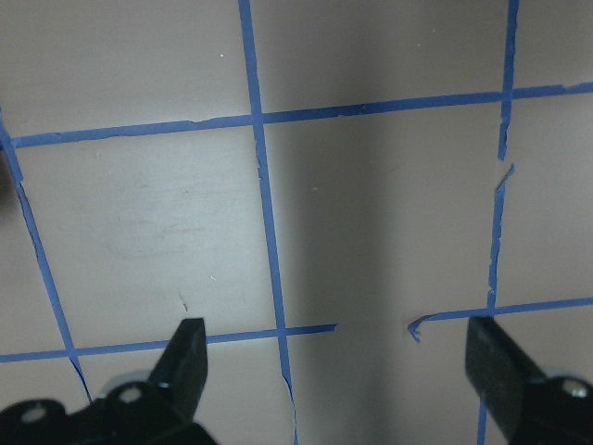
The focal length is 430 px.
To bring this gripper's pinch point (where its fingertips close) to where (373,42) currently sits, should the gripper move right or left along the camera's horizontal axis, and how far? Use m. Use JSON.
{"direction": "right", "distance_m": 0.051}

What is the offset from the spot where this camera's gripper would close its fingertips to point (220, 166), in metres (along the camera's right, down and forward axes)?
(-0.092, -0.092, 0.261)

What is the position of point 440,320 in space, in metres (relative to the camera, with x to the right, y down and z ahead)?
(0.155, 0.112, 0.491)

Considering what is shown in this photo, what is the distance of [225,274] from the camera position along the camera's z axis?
1.508 ft

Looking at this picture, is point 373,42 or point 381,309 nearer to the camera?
point 373,42

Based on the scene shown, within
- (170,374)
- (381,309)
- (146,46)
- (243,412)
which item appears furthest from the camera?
(243,412)

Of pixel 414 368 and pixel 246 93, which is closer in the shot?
pixel 246 93

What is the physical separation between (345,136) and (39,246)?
12.85 inches

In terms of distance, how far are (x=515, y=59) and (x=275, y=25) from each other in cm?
22.3

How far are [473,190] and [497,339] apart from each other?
1.128ft

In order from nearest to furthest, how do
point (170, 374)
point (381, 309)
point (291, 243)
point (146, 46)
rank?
point (170, 374), point (146, 46), point (291, 243), point (381, 309)

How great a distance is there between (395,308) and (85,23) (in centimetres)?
40.9

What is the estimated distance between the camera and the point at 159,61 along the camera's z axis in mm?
386

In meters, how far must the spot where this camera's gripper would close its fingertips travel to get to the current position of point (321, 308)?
0.325

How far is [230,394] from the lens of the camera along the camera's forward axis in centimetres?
51.3

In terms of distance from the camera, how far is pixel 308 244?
0.452 metres

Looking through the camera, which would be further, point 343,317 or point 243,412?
point 243,412

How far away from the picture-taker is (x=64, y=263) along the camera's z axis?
1.464 feet

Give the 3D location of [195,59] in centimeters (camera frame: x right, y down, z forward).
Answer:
(-9.7, -14.4, 38.7)

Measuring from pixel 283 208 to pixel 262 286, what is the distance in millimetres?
91

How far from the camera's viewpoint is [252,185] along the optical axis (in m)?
0.428

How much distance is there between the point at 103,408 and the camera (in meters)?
0.094

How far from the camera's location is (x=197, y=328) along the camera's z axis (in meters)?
0.135

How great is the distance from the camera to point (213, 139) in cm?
41.1

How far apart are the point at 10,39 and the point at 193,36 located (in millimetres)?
157

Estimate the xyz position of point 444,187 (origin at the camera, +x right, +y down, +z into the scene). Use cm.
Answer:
(14.2, -3.4, 43.8)

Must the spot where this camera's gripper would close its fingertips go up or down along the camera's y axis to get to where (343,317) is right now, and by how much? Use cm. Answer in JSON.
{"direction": "down", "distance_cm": 6.9}
